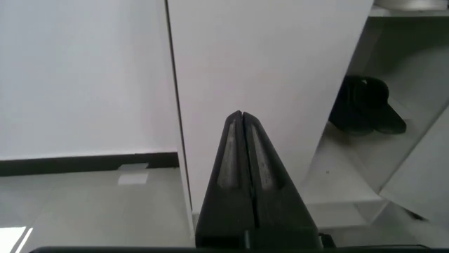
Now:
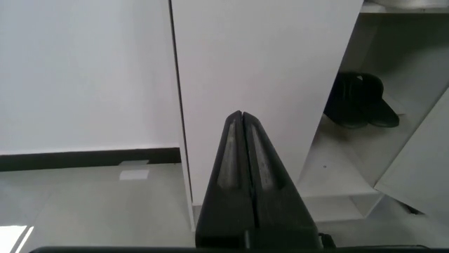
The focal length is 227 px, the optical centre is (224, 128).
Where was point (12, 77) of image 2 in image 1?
[8, 81]
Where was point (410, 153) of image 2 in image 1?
[417, 160]
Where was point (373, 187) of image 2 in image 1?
[378, 193]
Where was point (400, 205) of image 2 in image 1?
[405, 212]
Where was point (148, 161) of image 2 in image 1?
[147, 165]
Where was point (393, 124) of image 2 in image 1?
[400, 131]
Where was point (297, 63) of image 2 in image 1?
[301, 69]
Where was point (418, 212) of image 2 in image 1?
[423, 218]
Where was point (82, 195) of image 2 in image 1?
[80, 200]
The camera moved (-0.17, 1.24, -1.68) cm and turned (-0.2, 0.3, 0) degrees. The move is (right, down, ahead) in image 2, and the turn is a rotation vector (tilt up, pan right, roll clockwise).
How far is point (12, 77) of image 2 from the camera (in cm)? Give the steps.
In image 1: (8, 81)
Lens distortion: too large to triangulate
Depth ≈ 64.7 cm
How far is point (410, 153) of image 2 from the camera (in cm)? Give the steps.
In image 1: (417, 160)
Lens distortion: too large to triangulate
Depth ≈ 55.7 cm
